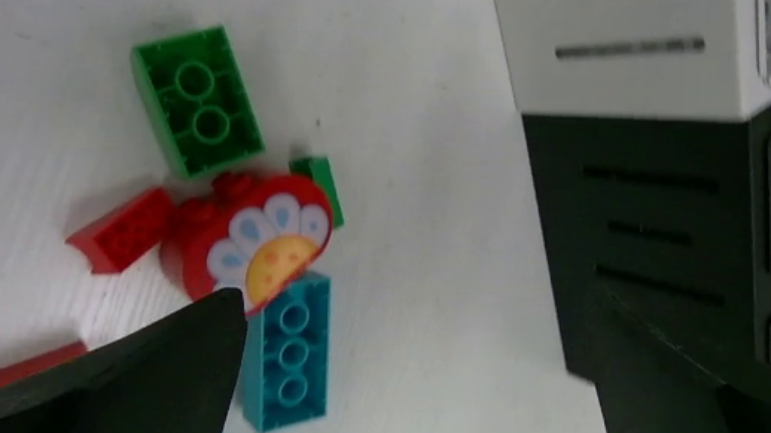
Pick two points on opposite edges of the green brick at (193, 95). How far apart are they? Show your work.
Actual size ≈ 4.8 cm
Endpoints: (174, 38), (219, 170)
Size in pixels = √((219 - 174)² + (170 - 38)²) = 139 px
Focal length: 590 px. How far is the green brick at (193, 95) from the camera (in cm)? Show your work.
Depth = focal length × actual size / size in pixels = 590 × 4.8 / 139 = 20.4 cm
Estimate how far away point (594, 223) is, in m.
0.332
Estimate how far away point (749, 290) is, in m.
0.275
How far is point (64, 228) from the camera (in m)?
0.205
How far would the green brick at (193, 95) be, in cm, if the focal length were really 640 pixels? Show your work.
Depth = focal length × actual size / size in pixels = 640 × 4.8 / 139 = 22.1 cm
